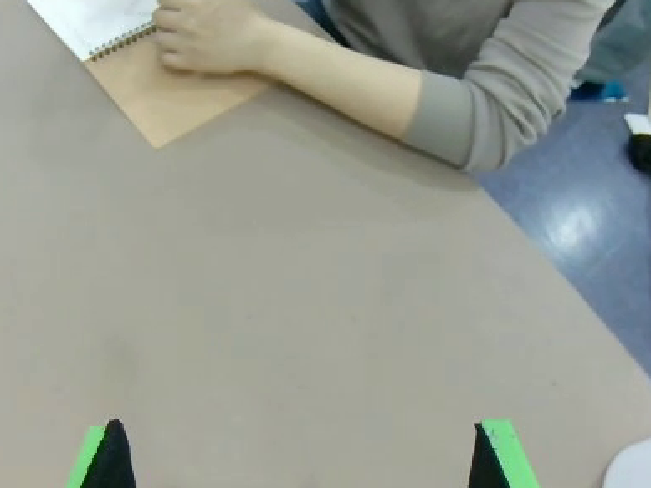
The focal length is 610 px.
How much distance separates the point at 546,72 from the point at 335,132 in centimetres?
22.1

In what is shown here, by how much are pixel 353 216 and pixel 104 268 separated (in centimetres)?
22.9

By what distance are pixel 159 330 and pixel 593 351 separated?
1.334ft

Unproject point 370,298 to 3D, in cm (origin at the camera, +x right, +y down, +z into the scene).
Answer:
(4.0, 4.7, 53.0)

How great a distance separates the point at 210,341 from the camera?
48.2cm

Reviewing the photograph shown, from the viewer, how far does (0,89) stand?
0.55m

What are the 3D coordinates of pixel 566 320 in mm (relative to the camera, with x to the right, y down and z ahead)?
(236, 73, 562)

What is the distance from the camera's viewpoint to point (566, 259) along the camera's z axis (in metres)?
1.74

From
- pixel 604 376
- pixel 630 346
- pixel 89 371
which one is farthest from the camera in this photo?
pixel 630 346

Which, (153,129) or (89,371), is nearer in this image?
(89,371)

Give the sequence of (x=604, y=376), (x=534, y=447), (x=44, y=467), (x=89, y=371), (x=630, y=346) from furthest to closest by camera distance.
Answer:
(x=630, y=346) → (x=604, y=376) → (x=534, y=447) → (x=89, y=371) → (x=44, y=467)

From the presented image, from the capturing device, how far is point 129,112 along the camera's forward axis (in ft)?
1.86

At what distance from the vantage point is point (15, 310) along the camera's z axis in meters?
0.46

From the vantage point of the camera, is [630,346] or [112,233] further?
[630,346]

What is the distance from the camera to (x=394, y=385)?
49.8 cm

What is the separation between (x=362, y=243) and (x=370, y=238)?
0.01m

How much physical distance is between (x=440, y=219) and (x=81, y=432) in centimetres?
37.7

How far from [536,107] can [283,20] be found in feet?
0.97

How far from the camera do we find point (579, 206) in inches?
72.91

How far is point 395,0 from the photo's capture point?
715 millimetres

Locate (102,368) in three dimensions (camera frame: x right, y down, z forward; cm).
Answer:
(-17.6, 9.8, 45.3)

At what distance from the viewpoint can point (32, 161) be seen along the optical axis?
52.2 cm

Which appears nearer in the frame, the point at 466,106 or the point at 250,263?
the point at 250,263
